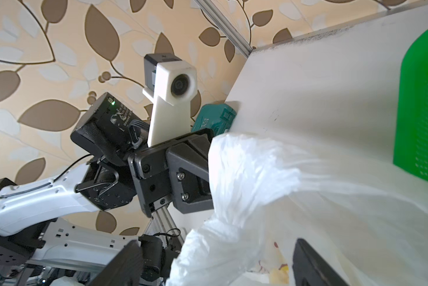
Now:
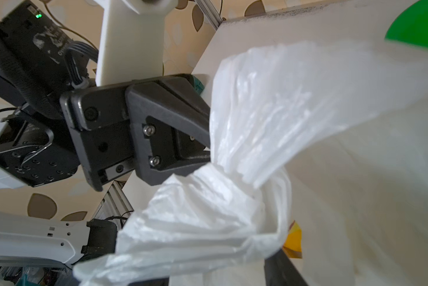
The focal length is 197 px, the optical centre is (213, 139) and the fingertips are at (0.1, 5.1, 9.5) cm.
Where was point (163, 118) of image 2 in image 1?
[189, 169]
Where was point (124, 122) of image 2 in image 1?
[165, 171]
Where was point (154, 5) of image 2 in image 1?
[183, 98]
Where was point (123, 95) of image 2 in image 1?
[165, 154]
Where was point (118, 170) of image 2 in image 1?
[161, 202]
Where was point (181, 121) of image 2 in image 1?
[200, 171]
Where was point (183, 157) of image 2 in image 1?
[205, 193]
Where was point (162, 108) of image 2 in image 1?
[188, 163]
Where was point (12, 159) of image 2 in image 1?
[93, 192]
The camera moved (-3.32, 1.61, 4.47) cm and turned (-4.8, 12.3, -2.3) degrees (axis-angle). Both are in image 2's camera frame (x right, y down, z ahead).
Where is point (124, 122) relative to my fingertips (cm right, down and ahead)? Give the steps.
Same point in image 1: (165, 171)
Lens distortion: small, but non-square pixels can throw off triangulation
Estimated depth ~ 13.6 cm
Right of the camera = (x - centre x) * depth / focal length = (124 - 213) * 13.6 / 197 = -6.1 cm
Down from the camera = (y - centre y) * depth / focal length = (122 - 139) * 13.6 / 197 = -1.2 cm
From the fingertips = (right, down, depth) - fingertips = (-6.1, -1.2, 13.6) - (0.1, 5.1, 9.5) = (-6.2, -6.3, 4.1) cm
Between the fingers? no
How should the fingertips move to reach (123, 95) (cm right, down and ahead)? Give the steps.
Same point in image 1: (165, 154)
Lens distortion: small, but non-square pixels can throw off triangulation
Estimated depth ~ 12.8 cm
Right of the camera ~ -5.9 cm
Down from the camera ~ -2.7 cm
From the fingertips = (right, down, depth) - fingertips = (-5.9, -2.7, 12.8) - (0.1, 5.1, 9.5) = (-6.0, -7.8, 3.3) cm
Between the fingers? no
